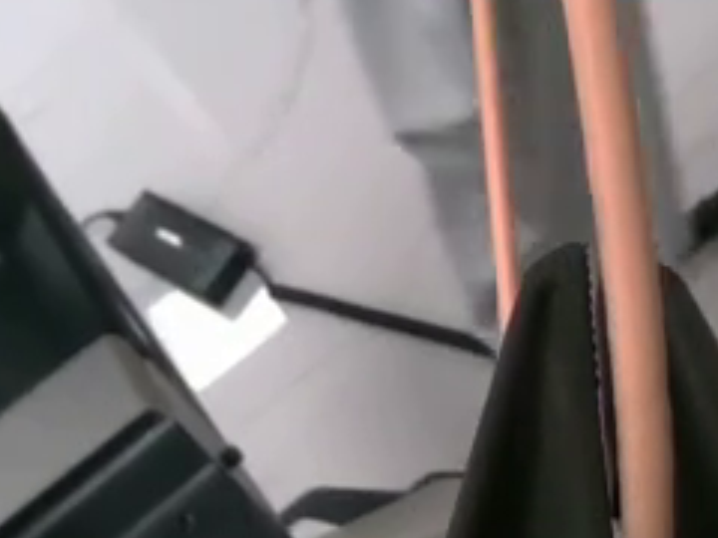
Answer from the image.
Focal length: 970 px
Compared with the spot at pixel x=100, y=97, is the spot at pixel x=453, y=390 closer to the camera? Reply YES or NO. YES
What is the depth value of the spot at pixel x=234, y=393? [meters] 1.28 metres
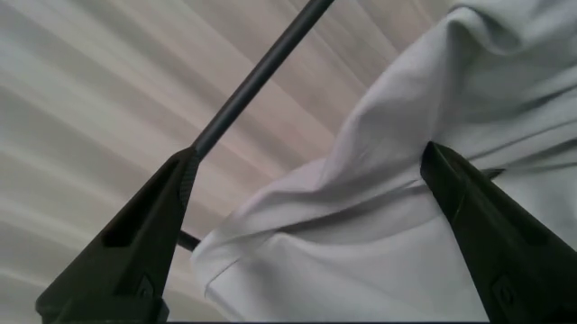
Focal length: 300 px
Compared with the spot at pixel x=326, y=131, is the spot at pixel x=123, y=188 closer to the camera? Reply YES or NO. YES
What is the depth value of the spot at pixel x=223, y=148? [meters] 1.09 metres
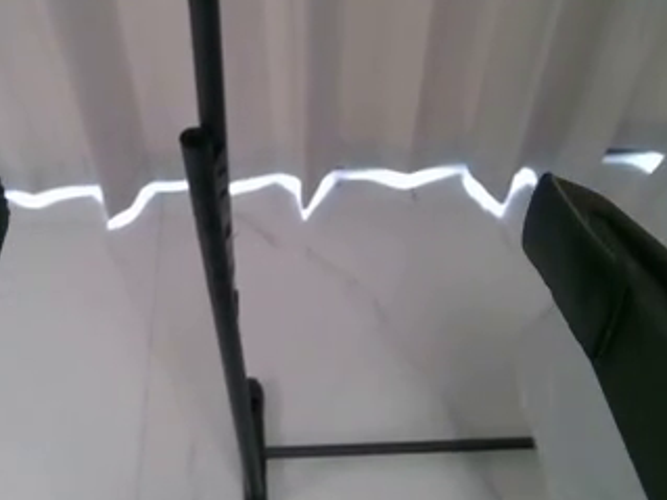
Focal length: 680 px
Compared with the spot at pixel x=647, y=17, is the spot at pixel x=297, y=168 closer to the camera? Reply YES or NO. NO
What is the depth value of the spot at pixel x=281, y=319? [meters] 1.32 metres
